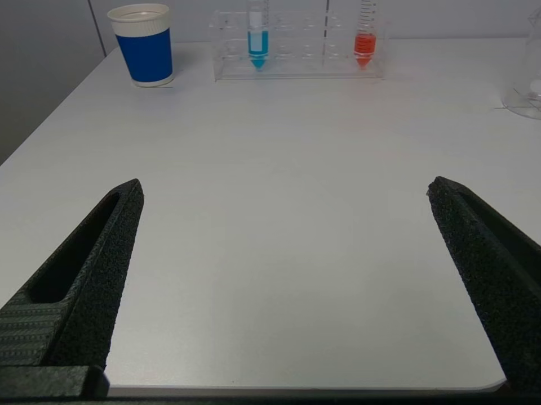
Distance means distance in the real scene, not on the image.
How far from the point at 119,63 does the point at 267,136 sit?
331mm

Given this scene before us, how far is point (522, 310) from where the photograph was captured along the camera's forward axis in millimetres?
78

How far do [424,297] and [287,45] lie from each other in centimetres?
41.3

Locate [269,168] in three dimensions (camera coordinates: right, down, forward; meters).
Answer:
(-0.001, -0.034, 0.360)

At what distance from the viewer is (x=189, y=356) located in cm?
22.1

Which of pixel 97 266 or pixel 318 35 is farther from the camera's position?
pixel 318 35

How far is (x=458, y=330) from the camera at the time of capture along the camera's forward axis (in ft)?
0.761

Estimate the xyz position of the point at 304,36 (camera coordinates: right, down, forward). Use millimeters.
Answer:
(57, -281, 610)

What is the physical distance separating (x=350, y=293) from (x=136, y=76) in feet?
1.369

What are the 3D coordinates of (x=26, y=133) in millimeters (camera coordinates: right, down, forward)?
(-574, -162, 833)

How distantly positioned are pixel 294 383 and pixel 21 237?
251 millimetres

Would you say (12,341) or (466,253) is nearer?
(12,341)

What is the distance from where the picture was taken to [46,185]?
13.73 inches

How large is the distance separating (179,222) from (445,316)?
0.211 metres

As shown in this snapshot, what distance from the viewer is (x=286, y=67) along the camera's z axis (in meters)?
0.530

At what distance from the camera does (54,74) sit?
73.0cm

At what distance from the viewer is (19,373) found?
5.9 cm

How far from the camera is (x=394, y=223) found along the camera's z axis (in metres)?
0.302

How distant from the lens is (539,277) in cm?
8.1

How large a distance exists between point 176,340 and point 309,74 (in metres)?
0.418

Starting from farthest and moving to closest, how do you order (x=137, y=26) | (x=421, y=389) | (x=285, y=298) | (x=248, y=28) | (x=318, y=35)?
(x=318, y=35), (x=248, y=28), (x=137, y=26), (x=285, y=298), (x=421, y=389)

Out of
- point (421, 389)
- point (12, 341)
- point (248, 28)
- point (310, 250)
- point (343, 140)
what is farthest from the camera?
point (248, 28)

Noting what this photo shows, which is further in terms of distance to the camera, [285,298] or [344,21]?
[344,21]
